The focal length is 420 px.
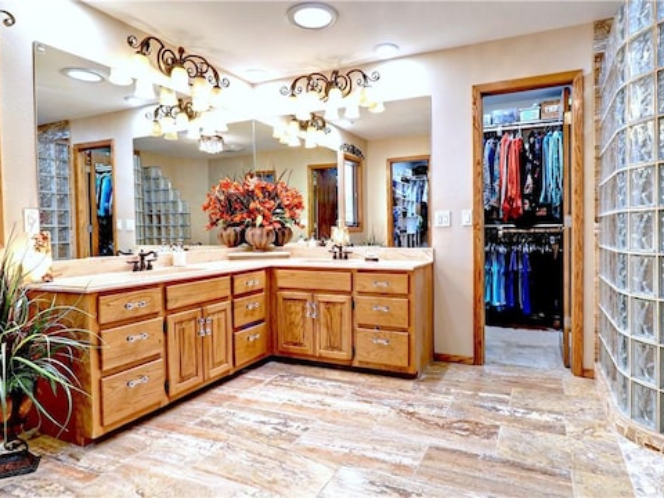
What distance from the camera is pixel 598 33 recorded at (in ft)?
8.76

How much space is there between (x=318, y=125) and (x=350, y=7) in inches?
46.1

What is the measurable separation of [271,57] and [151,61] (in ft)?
2.81

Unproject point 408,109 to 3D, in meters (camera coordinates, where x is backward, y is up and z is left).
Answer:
(-3.31, 1.11, -0.62)

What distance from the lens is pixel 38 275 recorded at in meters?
2.33

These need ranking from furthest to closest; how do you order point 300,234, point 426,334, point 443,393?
1. point 300,234
2. point 426,334
3. point 443,393

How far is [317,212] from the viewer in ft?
12.3

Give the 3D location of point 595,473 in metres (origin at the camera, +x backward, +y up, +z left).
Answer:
(-1.70, -0.95, -1.12)

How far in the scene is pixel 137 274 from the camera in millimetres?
2676

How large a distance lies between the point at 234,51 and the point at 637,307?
10.2ft

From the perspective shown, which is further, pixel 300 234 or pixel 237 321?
pixel 300 234

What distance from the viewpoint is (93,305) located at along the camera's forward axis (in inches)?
81.7

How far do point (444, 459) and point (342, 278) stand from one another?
1433 mm

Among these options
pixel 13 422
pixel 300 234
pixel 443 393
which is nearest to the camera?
pixel 13 422

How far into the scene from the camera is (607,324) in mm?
2411

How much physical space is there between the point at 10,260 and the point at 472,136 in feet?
9.68

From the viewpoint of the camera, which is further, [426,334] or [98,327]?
[426,334]

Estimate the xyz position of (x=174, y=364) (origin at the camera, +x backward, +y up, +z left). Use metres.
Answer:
(-2.49, -0.67, 0.90)

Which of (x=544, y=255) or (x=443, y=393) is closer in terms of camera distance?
(x=443, y=393)

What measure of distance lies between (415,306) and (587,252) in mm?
1258

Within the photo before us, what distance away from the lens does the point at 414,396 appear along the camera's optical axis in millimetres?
2583

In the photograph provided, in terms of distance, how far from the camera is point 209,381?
2736mm

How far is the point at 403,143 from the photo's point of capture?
341cm
